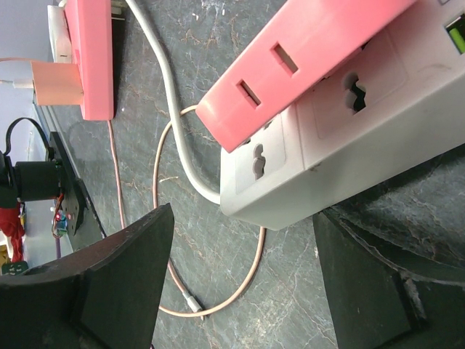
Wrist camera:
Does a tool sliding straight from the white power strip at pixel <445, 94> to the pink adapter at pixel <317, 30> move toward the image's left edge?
yes
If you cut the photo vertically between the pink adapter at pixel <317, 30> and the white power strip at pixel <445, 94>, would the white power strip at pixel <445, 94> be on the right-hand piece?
yes
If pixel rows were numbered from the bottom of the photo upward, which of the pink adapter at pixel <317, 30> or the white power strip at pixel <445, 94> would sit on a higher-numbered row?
the pink adapter
